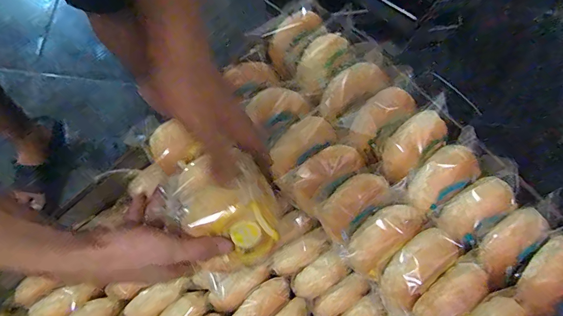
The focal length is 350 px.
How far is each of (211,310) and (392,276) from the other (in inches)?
9.41

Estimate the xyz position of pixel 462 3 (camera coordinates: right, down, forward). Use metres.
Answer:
(0.298, -0.255, 0.581)

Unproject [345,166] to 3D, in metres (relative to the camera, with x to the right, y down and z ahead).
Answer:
(0.075, 0.010, 0.412)

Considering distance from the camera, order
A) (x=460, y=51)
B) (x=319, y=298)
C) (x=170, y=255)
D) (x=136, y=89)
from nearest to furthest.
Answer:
(x=170, y=255), (x=136, y=89), (x=319, y=298), (x=460, y=51)

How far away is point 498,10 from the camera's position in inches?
21.54

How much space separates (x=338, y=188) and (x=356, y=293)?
15.8 cm

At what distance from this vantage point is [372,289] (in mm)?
462

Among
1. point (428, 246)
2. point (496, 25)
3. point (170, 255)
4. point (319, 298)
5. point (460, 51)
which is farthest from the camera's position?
point (460, 51)

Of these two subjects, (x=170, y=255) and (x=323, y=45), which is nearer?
(x=170, y=255)

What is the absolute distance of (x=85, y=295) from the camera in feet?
1.51

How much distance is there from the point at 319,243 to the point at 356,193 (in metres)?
0.11

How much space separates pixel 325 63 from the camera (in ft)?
1.42

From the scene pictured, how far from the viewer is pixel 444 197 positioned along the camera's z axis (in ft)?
1.31

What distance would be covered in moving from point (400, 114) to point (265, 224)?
0.20 m

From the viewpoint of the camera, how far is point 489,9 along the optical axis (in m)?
0.56

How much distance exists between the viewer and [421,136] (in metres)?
0.41

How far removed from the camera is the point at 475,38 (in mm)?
616

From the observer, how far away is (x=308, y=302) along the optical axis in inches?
18.27

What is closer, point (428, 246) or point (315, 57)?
point (428, 246)

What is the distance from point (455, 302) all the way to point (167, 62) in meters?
0.42

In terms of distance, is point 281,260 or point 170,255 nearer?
point 170,255

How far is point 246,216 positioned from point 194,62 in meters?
0.21

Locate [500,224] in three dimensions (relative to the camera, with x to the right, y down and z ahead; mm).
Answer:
(237, 73, 381)
